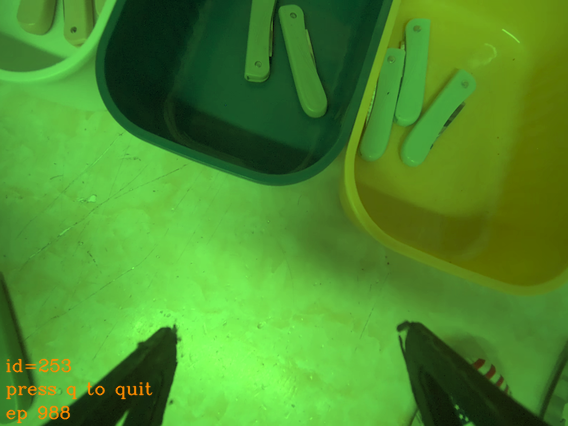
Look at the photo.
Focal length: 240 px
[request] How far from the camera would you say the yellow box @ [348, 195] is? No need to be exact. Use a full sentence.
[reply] Looking through the camera, the yellow box @ [348, 195] is about 148mm away.
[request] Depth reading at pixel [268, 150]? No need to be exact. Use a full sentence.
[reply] Pixel [268, 150] has a depth from the camera of 211mm.
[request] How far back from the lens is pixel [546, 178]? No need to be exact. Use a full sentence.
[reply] The camera sees pixel [546, 178] at a depth of 183mm.
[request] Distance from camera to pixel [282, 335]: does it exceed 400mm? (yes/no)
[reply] No.
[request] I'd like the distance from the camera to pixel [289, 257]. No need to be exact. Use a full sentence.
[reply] The camera sees pixel [289, 257] at a depth of 207mm.
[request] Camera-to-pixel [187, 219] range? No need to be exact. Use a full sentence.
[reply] Relative to the camera, pixel [187, 219] sits at a depth of 206mm.
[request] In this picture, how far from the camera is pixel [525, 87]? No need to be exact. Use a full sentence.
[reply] The distance from the camera to pixel [525, 87] is 222mm.
